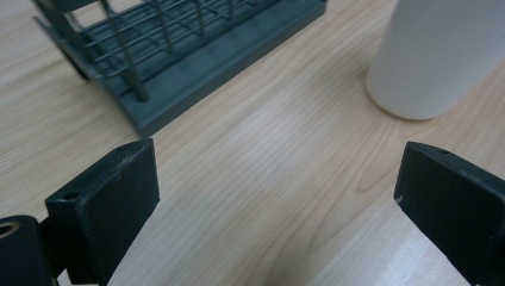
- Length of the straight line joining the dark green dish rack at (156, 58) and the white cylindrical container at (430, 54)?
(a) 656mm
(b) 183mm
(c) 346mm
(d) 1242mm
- (b)
